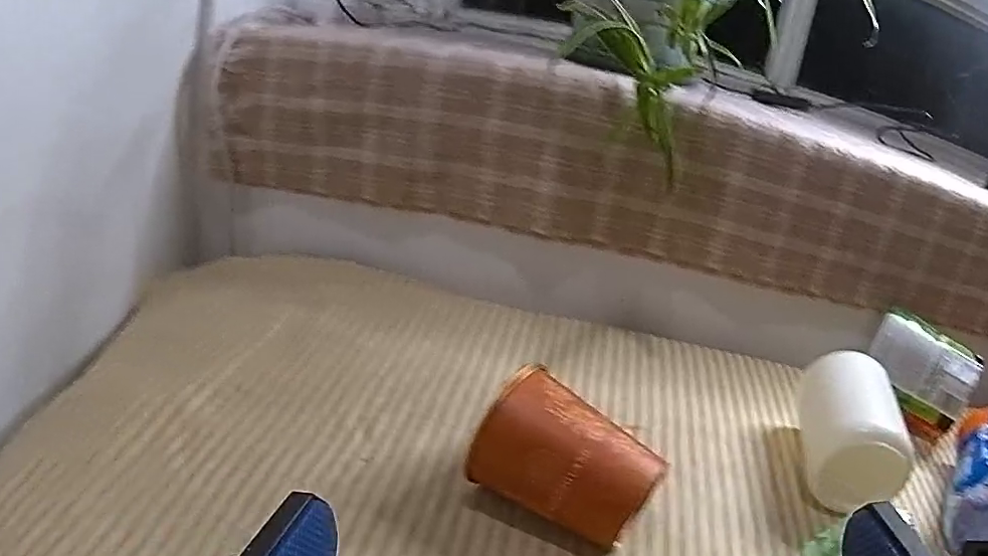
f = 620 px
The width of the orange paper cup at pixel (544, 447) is 59 mm.
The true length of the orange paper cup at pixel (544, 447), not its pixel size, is 87 mm.
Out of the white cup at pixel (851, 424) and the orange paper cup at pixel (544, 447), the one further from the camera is the white cup.
